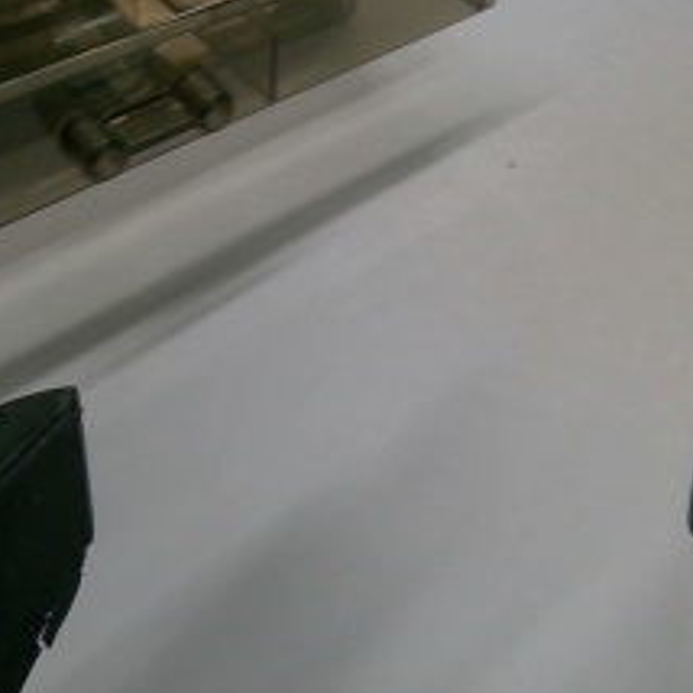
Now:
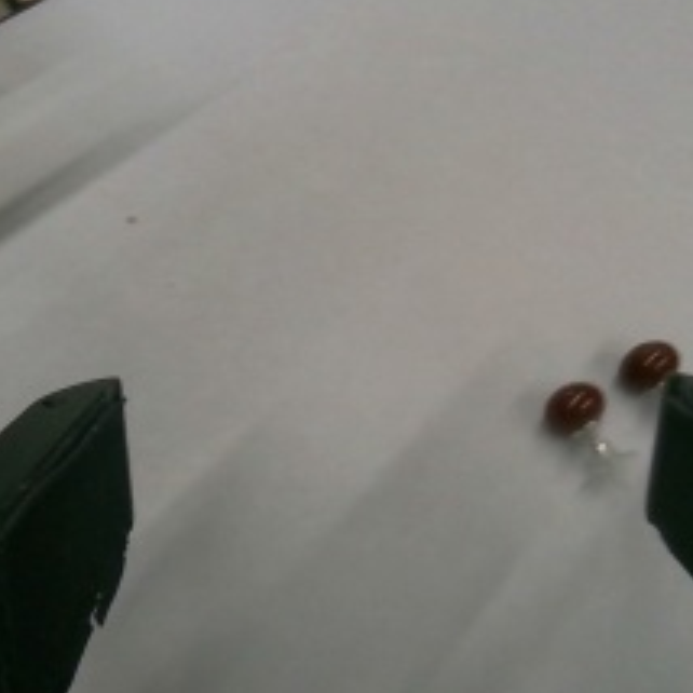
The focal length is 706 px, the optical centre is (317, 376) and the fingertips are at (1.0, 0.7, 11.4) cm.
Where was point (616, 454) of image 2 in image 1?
out of view
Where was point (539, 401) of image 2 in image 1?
out of view
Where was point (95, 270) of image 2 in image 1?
[491, 194]
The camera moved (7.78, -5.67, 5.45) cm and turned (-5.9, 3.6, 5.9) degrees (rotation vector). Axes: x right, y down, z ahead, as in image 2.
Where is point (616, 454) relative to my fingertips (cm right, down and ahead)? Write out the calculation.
In image 1: out of view, so can't triangulate
Estimated depth ≈ 13.2 cm
Right of the camera = (x - centre x) * depth / focal length = (616 - 317) * 13.2 / 706 = 5.6 cm
Down from the camera = (y - centre y) * depth / focal length = (454 - 376) * 13.2 / 706 = 1.5 cm
Offset = (right, down, depth) - fingertips = (5.6, 1.5, 13.2) - (1.0, 0.7, 11.4) = (4.6, 0.8, 1.8) cm
Would the fingertips close on that exact spot? no
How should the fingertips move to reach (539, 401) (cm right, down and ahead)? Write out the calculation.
In image 1: out of view, so can't triangulate
Estimated depth ≈ 13.7 cm
Right of the camera = (x - centre x) * depth / focal length = (539 - 317) * 13.7 / 706 = 4.3 cm
Down from the camera = (y - centre y) * depth / focal length = (401 - 376) * 13.7 / 706 = 0.5 cm
Offset = (right, down, depth) - fingertips = (4.3, 0.5, 13.7) - (1.0, 0.7, 11.4) = (3.3, -0.2, 2.3) cm
Would the fingertips close on that exact spot? no
